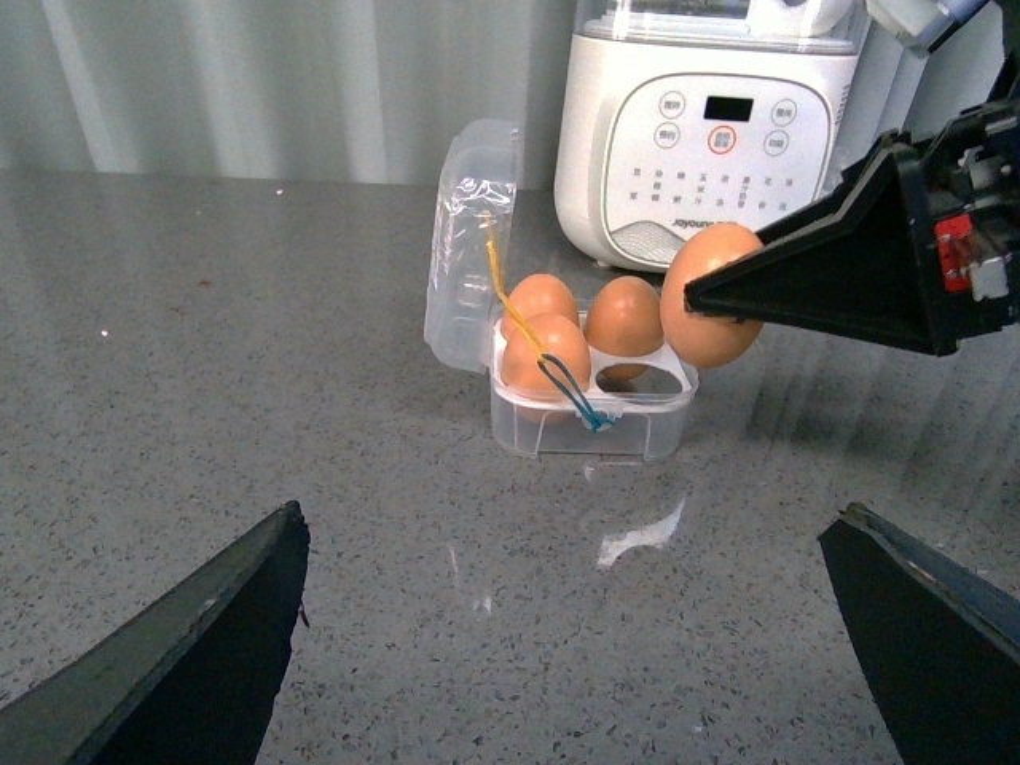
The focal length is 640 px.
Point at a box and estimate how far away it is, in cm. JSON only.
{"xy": [646, 407], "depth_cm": 29.3}
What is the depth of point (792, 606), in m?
0.24
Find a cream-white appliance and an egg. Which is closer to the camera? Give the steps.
Cream-white appliance: at (703, 110), depth ≈ 41.8 cm
Egg: at (706, 341), depth ≈ 25.6 cm
Comparison: 25.6 < 41.8
Answer: egg
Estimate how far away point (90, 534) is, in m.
0.26
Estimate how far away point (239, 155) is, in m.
0.71
